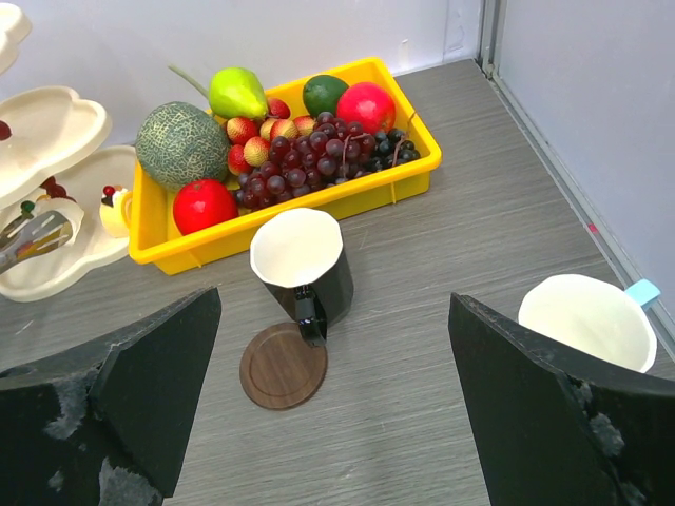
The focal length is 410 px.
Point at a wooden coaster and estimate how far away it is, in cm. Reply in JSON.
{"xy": [282, 371], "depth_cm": 40.6}
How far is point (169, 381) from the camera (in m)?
0.109
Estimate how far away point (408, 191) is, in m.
0.497
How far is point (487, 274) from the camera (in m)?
0.433
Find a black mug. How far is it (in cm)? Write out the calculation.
Position in the image: (299, 257)
Edge pixels: (274, 218), (345, 314)
Apparent size = √((345 − 274)² + (314 − 218)²) = 119 px
Physical size ≈ 11.5 cm
Distance = focal length × physical size ÷ apparent size = 410 × 11.5 ÷ 119 = 39.6 cm
